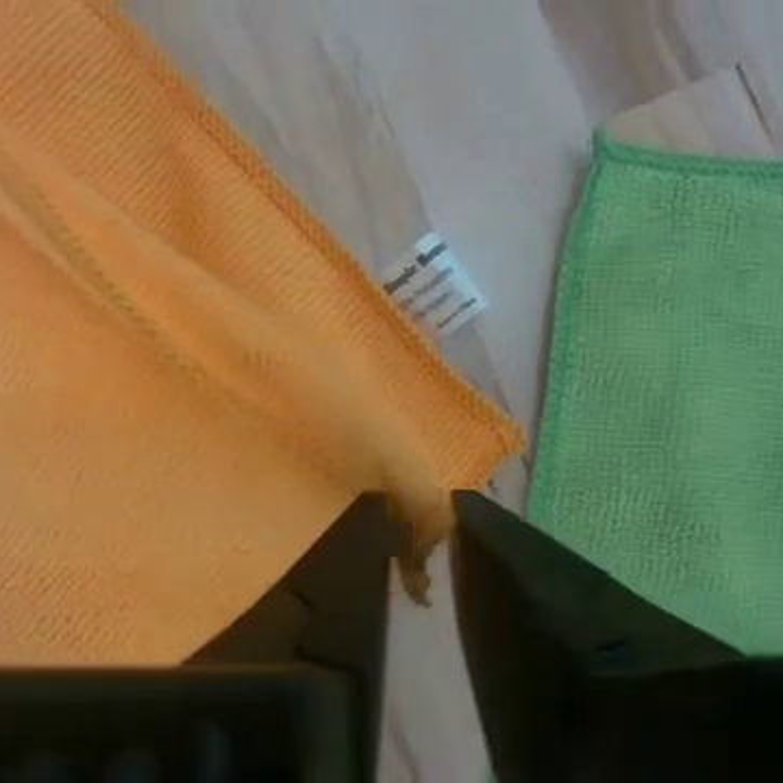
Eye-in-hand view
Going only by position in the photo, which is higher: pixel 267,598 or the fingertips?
In the photo, the fingertips appear higher than pixel 267,598.
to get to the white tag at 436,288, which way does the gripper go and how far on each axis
To get to the white tag at 436,288: 1.0 cm right, 2.1 cm up and 6.9 cm forward.
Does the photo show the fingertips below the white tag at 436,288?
Yes.
